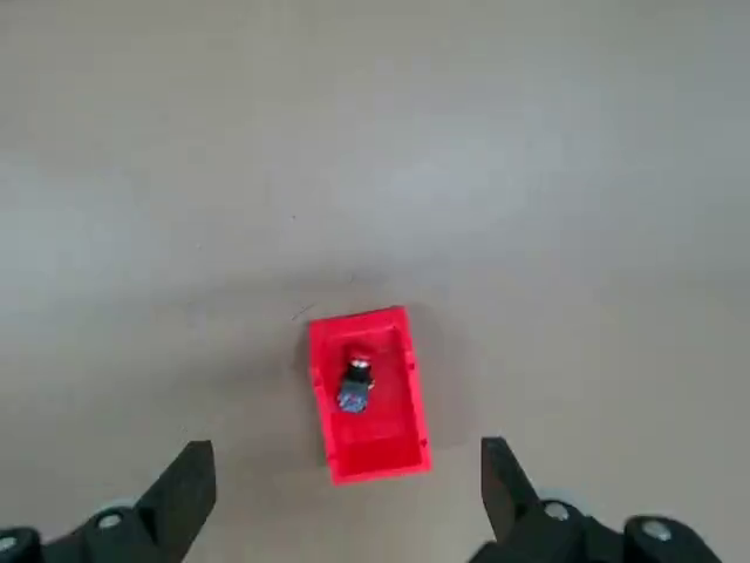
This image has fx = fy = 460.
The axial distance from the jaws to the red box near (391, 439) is 39 cm.
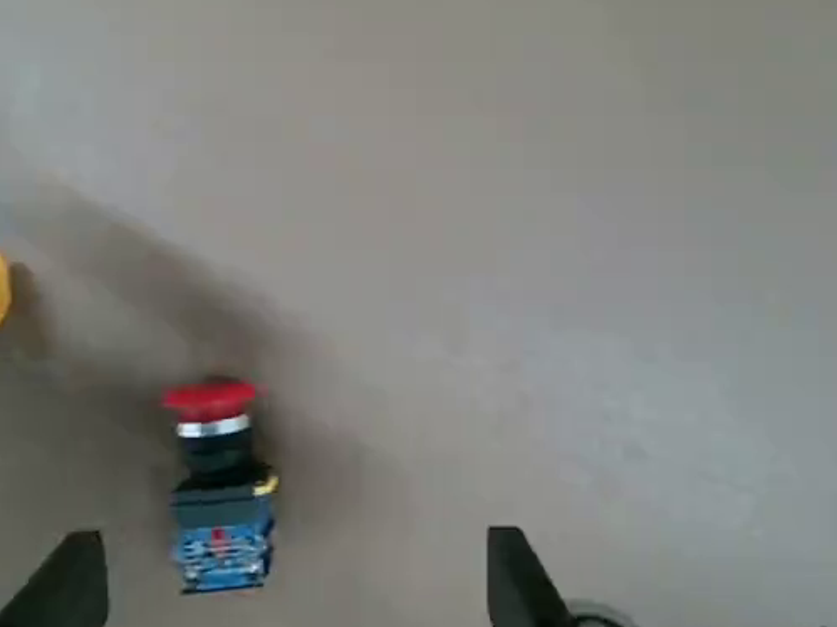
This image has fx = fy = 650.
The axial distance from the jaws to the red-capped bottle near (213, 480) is 10 cm.
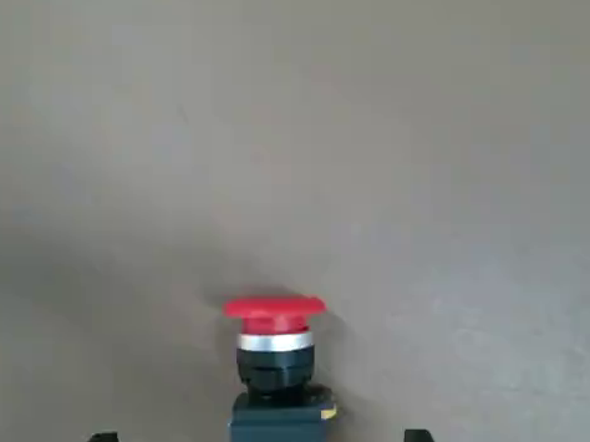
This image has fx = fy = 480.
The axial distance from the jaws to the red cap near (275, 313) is 2 cm.
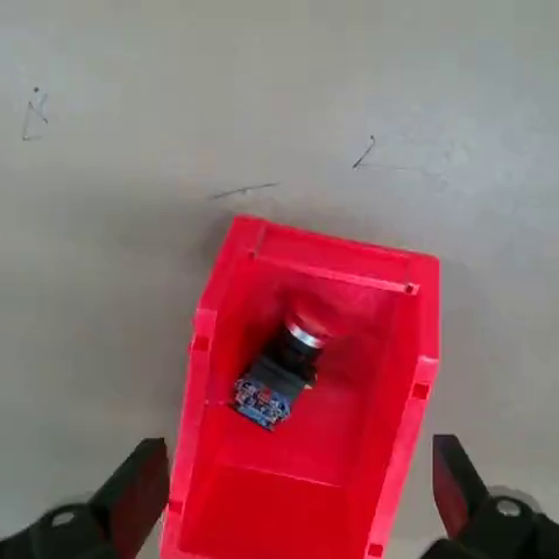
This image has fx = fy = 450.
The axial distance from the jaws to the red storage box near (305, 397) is 13 cm.
